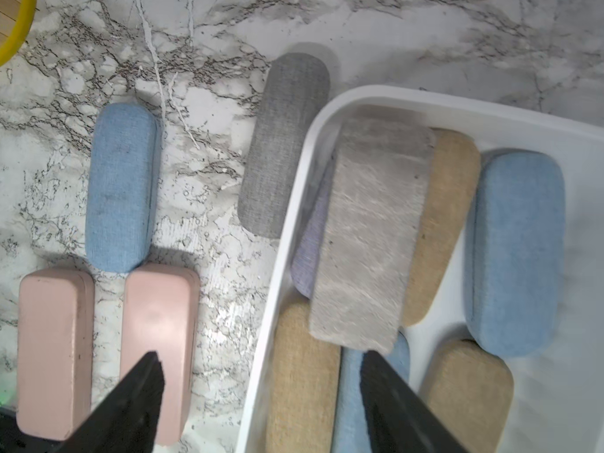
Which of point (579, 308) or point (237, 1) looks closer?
point (579, 308)

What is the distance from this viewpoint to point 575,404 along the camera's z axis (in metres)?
0.255

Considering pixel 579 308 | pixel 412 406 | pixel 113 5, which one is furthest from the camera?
pixel 113 5

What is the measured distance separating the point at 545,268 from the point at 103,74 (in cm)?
45.0

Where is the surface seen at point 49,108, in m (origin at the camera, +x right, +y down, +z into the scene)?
(-0.284, -0.123, 0.290)

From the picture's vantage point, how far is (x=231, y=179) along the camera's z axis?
0.985 ft

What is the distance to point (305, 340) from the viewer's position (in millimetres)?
277

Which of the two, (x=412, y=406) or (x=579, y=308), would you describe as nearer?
(x=412, y=406)

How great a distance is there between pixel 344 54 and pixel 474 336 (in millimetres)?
269

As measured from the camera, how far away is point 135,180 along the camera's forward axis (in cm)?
26.5

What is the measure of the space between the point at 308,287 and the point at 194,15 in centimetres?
28.2

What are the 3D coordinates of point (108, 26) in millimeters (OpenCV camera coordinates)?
(-210, -203, 285)

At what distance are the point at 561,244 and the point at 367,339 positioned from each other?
0.174 metres

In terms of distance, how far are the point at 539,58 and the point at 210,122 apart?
31.6cm

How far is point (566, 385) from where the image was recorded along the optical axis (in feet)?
0.862

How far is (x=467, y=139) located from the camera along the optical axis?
0.264 metres

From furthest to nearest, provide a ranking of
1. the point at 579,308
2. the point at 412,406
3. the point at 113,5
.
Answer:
the point at 113,5
the point at 579,308
the point at 412,406

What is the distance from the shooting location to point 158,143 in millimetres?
285

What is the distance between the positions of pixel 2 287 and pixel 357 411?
0.402m

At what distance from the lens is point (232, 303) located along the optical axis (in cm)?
30.9

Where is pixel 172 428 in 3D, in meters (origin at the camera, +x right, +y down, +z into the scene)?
(-0.128, 0.184, 0.286)

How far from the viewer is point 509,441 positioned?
30.5cm

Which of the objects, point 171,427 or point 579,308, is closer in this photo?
point 579,308
